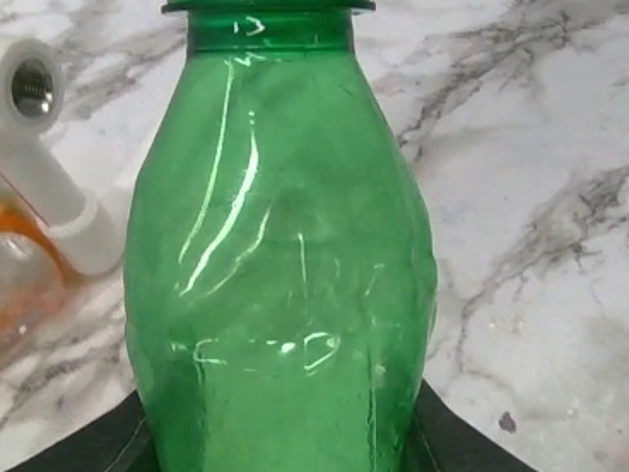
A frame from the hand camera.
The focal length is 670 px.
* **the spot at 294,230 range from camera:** 0.094 m.
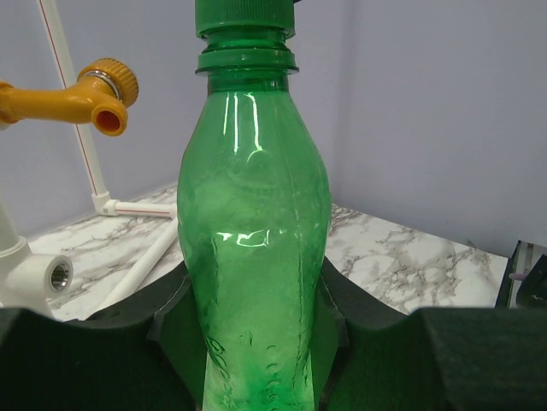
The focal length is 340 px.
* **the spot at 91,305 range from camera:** 0.466 m.
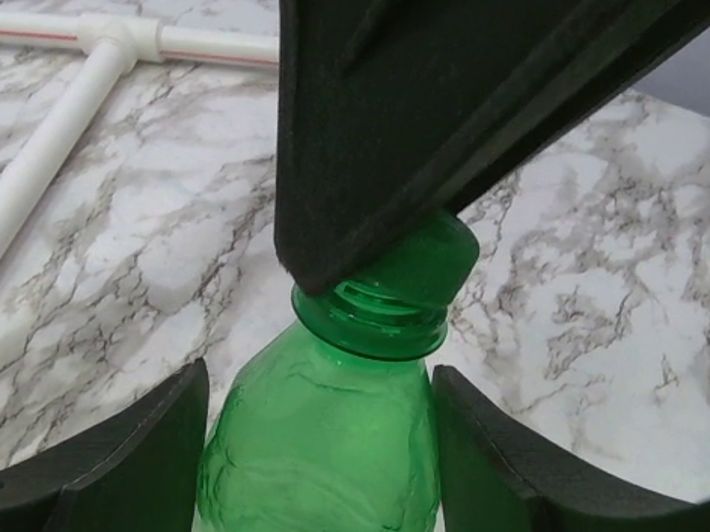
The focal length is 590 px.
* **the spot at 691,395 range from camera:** 0.318 m.
